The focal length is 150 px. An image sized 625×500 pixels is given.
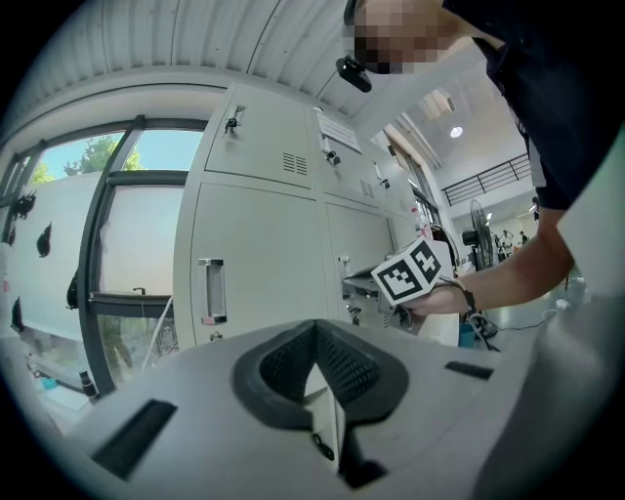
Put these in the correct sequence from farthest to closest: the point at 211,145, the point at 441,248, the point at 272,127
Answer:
the point at 441,248 > the point at 272,127 > the point at 211,145

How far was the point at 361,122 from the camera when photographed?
1287 mm

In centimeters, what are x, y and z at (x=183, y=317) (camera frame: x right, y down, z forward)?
(-20.4, 10.9, 17.3)

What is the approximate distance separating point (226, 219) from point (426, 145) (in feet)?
21.055

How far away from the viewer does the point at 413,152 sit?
12.882 ft

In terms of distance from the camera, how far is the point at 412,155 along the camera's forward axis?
159.11 inches

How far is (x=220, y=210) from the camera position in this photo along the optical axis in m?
0.240

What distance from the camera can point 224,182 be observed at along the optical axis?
253 mm

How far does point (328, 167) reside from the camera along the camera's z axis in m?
0.421

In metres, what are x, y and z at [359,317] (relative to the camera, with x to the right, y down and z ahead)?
(0.120, 0.179, 0.351)

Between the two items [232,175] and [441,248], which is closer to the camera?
[232,175]

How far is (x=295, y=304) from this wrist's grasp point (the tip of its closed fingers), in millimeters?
181

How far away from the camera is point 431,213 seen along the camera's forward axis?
359.7cm

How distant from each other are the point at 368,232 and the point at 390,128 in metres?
4.704

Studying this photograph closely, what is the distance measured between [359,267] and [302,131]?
0.461 metres

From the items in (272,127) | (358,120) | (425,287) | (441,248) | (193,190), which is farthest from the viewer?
(358,120)

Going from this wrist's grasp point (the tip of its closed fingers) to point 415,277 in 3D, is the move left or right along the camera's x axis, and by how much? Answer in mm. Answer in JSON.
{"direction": "right", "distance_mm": 126}

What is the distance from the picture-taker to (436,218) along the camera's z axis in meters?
3.838

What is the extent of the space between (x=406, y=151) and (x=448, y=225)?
2.879 m

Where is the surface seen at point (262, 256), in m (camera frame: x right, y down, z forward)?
(-0.095, 0.014, 0.265)

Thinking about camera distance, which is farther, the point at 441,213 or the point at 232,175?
the point at 441,213

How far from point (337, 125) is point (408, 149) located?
524.5 centimetres

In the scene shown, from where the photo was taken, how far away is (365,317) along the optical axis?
0.361 metres

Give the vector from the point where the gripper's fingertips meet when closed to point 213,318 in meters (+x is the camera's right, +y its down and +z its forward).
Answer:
(-0.169, 0.060, 0.088)

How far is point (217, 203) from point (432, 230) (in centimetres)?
250.8

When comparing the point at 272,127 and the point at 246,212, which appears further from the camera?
the point at 272,127

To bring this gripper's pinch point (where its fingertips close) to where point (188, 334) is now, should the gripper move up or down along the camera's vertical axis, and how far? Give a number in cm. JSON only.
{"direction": "down", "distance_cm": 8.2}
